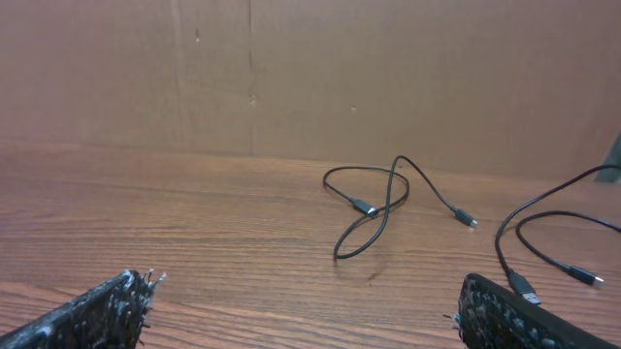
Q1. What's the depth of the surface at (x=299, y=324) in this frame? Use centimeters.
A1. 29 cm

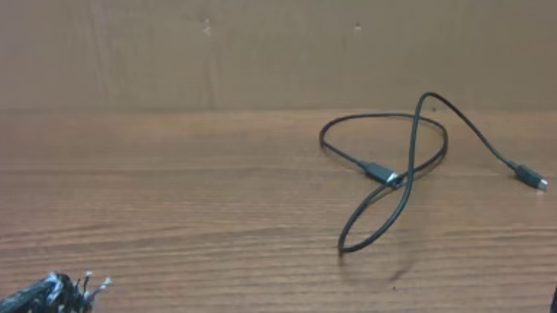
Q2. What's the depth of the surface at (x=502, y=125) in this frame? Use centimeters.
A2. 56 cm

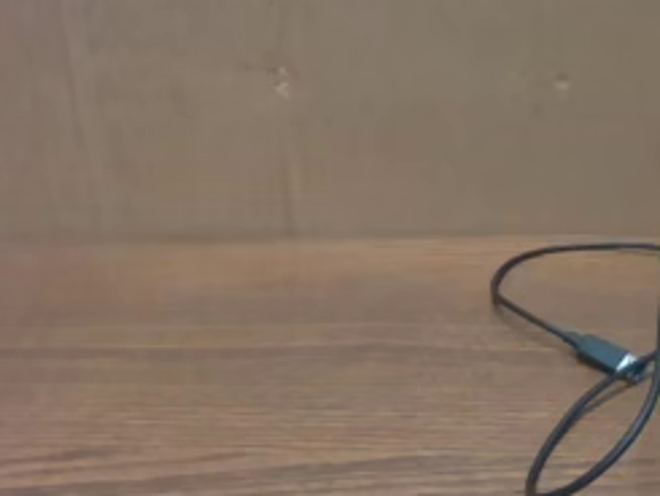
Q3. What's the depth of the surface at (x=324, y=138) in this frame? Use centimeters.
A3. 63 cm

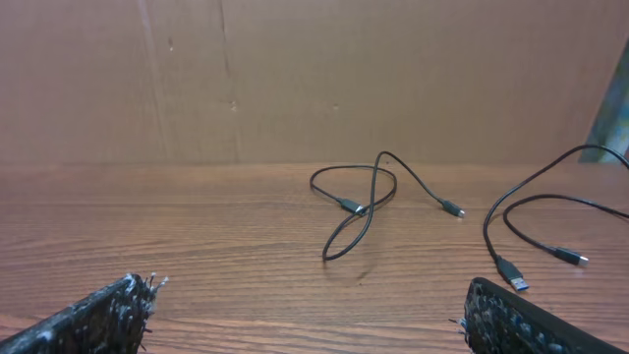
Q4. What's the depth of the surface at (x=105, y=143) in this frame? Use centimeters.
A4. 64 cm

